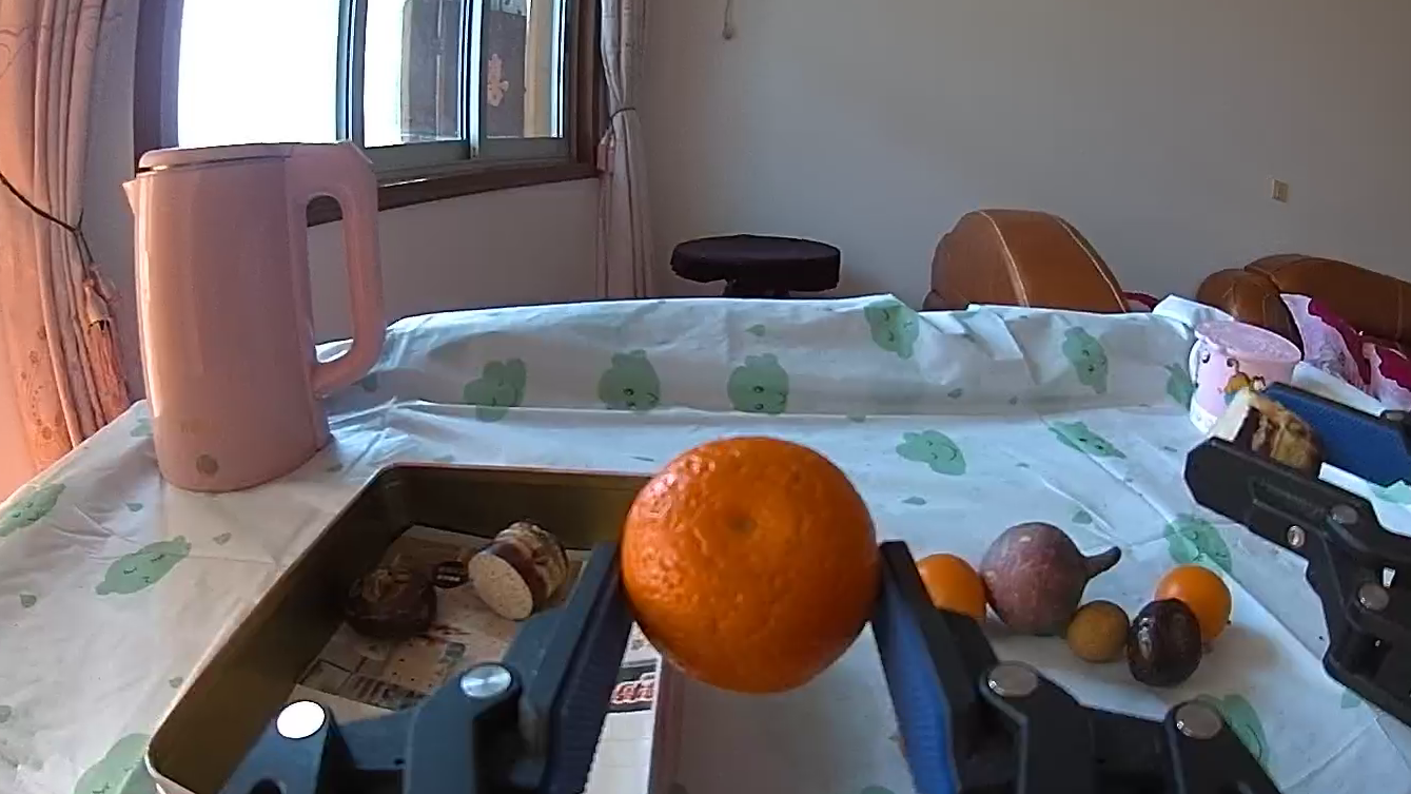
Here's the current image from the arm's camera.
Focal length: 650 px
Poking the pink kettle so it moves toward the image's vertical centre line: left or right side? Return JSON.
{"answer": "left"}
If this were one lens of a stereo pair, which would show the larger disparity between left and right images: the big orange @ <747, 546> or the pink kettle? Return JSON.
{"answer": "the big orange"}
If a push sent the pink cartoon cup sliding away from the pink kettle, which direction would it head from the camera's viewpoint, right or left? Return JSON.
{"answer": "right"}
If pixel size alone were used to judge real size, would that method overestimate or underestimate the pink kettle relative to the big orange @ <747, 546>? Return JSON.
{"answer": "underestimate"}
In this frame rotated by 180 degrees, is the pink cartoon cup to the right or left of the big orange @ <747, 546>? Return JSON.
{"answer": "left"}
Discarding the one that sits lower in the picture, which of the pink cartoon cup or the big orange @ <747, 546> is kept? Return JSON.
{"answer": "the pink cartoon cup"}
